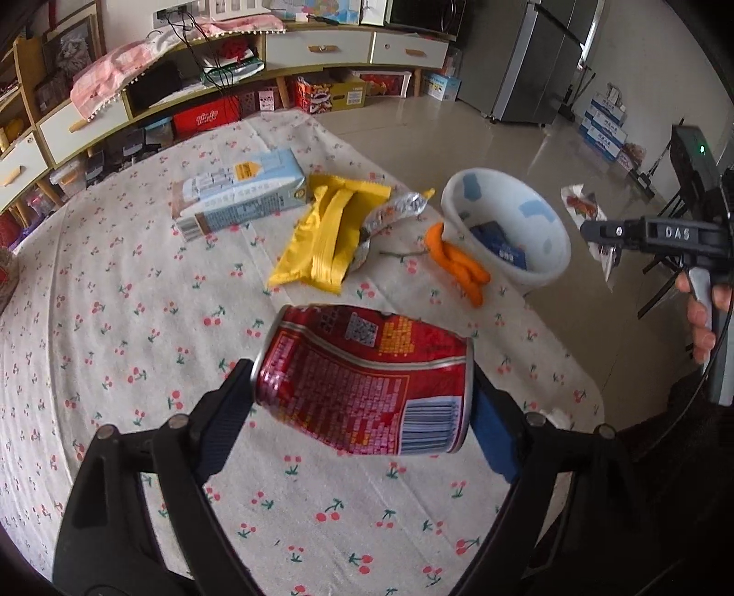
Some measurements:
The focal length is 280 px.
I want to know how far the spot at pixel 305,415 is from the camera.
around 3.6 in
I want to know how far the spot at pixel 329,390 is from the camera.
around 3.8 in
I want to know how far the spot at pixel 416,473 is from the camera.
around 5.6 in
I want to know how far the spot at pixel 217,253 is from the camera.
around 8.4 in
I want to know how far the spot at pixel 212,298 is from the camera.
around 7.5 in
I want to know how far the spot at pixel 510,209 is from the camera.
around 14.8 in
